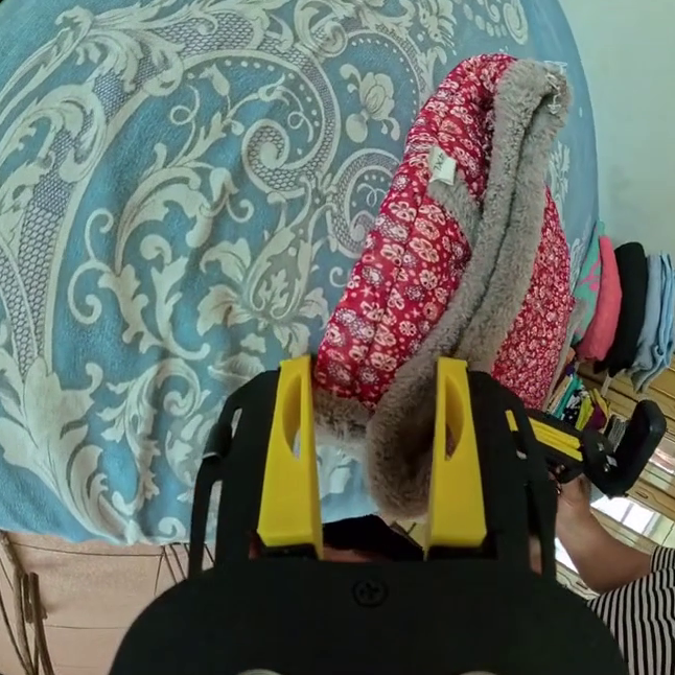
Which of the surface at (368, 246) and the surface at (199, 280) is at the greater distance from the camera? the surface at (368, 246)
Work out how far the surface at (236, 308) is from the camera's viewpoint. approximately 6.9 inches
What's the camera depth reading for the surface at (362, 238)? approximately 8.5 inches
